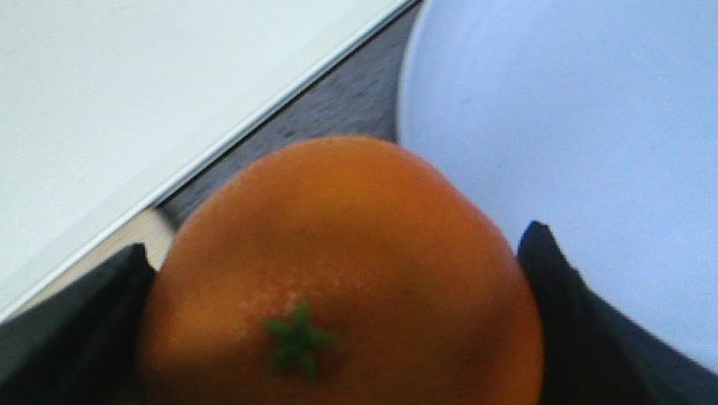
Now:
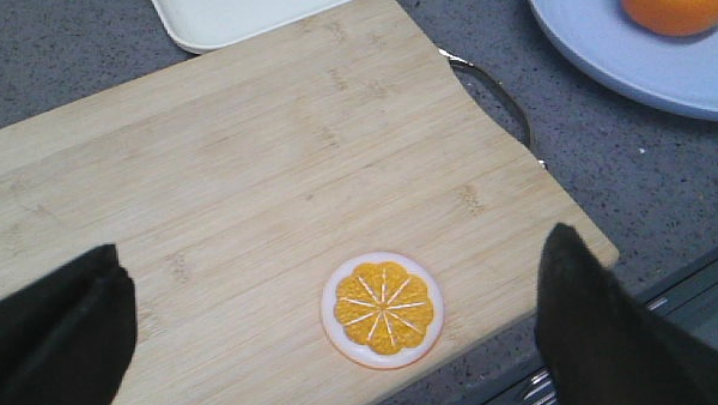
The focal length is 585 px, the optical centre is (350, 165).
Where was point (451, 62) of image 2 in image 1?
hidden
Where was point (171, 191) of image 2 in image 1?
out of view
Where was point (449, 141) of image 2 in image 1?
out of view
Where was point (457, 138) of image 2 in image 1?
out of view
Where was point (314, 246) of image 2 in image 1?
out of view
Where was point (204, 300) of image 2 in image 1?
out of view
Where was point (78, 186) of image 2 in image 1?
out of view
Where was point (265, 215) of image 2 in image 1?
out of view
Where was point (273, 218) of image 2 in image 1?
out of view
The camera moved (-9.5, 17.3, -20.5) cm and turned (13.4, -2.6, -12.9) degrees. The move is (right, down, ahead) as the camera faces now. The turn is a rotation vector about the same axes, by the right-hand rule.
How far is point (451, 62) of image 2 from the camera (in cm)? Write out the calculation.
In image 1: hidden, so can't triangulate
Estimated depth ~ 38.7 cm
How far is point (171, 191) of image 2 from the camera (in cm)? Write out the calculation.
In image 1: out of view, so can't triangulate
Estimated depth ~ 32.3 cm
